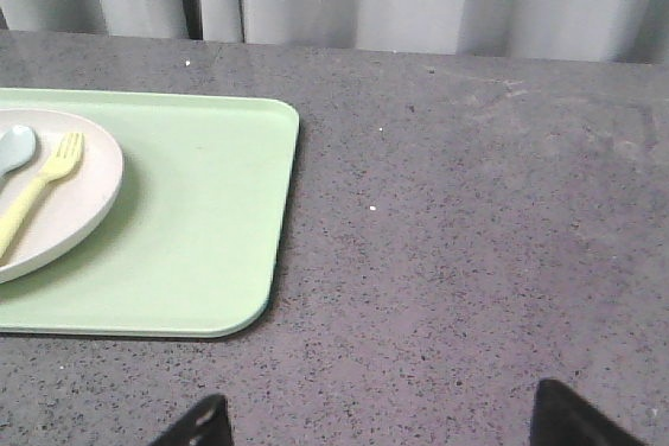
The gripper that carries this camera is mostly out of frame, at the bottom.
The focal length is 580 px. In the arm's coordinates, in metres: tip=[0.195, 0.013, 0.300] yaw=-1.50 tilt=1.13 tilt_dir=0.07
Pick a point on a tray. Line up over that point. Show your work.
Tray: at (178, 263)
Where the gripper would land: below the picture
Gap right in the picture ≈ -0.143 m
Gap up in the picture ≈ 0.229 m
Picture right, in the arm's axes = (cos(yaw), sin(yaw)) = (cos(-1.50), sin(-1.50)) = (0.071, -0.997)
Picture up, in the arm's axes = (-sin(yaw), cos(yaw)) = (0.997, 0.071)
Move = gap right × picture right + gap up × picture up = -0.143 × (0.071, -0.997) + 0.229 × (0.997, 0.071) = (0.218, 0.159) m
Target = tip + move = (0.195, 0.013) + (0.218, 0.159) = (0.413, 0.172) m
Length of the move = √(0.218² + 0.159²) = 0.270 m
Already lined up (within 0.02 m)? 0.270 ≥ 0.02, so no
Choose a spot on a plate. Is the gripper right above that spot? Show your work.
Plate: at (75, 204)
Where the gripper would land: below the picture
Gap right in the picture ≈ -0.232 m
Gap up in the picture ≈ 0.286 m
Picture right, in the arm's axes = (cos(yaw), sin(yaw)) = (cos(-1.50), sin(-1.50)) = (0.071, -0.997)
Picture up, in the arm's axes = (-sin(yaw), cos(yaw)) = (0.997, 0.071)
Move = gap right × picture right + gap up × picture up = -0.232 × (0.071, -0.997) + 0.286 × (0.997, 0.071) = (0.269, 0.252) m
Target = tip + move = (0.195, 0.013) + (0.269, 0.252) = (0.464, 0.265) m
Length of the move = √(0.269² + 0.252²) = 0.369 m
Lined up (within 0.02 m)? 0.369 ≥ 0.02, so no
